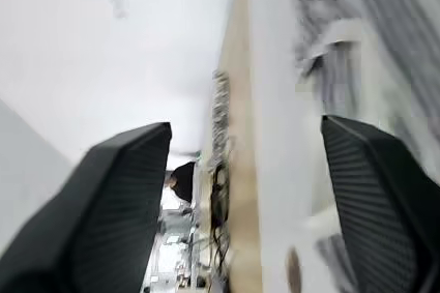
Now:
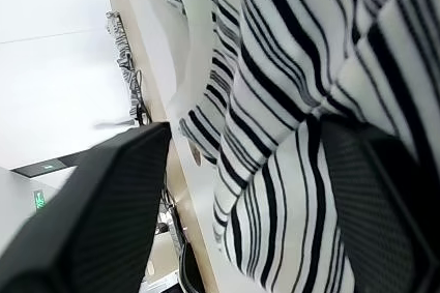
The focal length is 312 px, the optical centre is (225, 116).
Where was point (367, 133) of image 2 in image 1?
on the gripper
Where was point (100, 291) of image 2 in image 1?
on the gripper
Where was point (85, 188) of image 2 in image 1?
on the gripper
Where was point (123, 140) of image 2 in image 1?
on the gripper
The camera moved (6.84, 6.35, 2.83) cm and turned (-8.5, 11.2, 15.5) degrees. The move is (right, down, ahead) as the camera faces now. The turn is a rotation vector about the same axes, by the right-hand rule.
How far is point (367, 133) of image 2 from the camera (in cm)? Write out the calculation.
Same point in image 1: it moves with the camera, so can't triangulate
Depth ≈ 7.4 cm
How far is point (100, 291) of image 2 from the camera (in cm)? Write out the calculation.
Same point in image 1: it moves with the camera, so can't triangulate
Depth ≈ 6.2 cm
